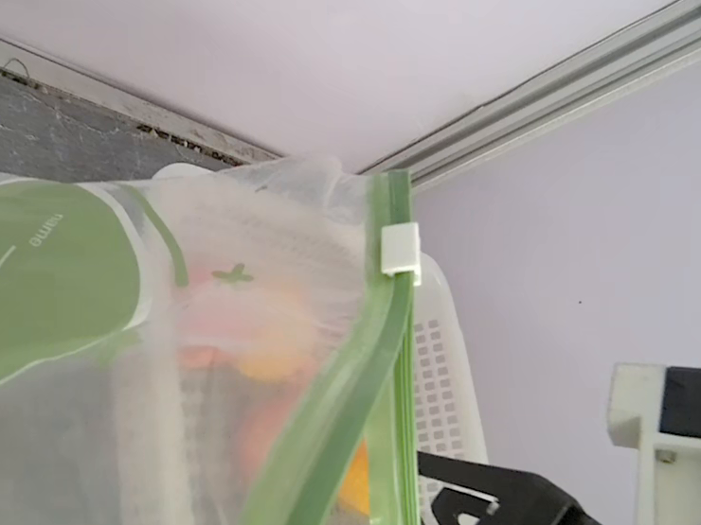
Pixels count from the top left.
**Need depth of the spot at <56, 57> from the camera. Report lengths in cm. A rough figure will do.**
Somewhere near 46 cm.

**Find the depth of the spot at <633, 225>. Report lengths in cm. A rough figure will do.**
Depth: 62 cm.

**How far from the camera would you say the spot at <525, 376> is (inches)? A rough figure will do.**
Somewhere near 25 in.

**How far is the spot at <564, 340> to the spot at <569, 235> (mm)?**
Around 92 mm, point to point.

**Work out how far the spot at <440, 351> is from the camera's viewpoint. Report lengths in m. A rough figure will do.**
Maybe 0.58 m.

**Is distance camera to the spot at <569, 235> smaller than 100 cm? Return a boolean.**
true

